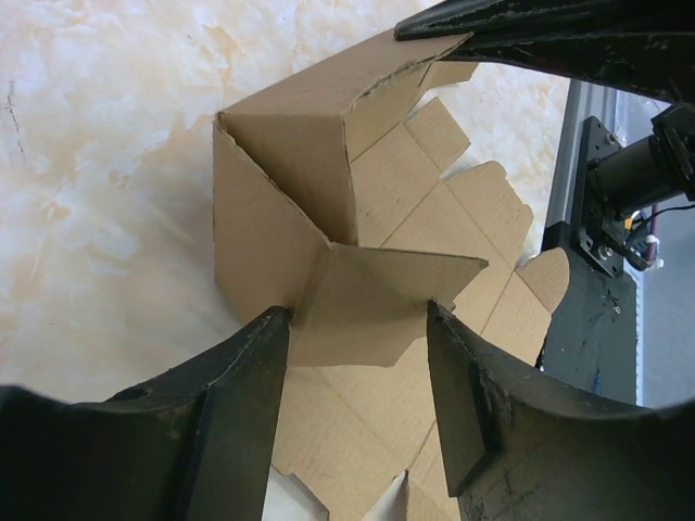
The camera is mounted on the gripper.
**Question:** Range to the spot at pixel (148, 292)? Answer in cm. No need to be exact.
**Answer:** That's 18 centimeters.

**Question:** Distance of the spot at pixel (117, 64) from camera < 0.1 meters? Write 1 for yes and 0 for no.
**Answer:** 0

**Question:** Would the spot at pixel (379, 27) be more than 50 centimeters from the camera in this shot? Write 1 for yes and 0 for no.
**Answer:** 0

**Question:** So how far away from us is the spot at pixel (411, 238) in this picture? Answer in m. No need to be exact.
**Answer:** 0.27 meters, roughly.

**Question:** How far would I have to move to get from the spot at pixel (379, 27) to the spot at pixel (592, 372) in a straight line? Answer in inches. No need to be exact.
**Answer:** Best guess: 13 inches.

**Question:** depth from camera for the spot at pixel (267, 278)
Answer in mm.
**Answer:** Close to 150 millimeters.

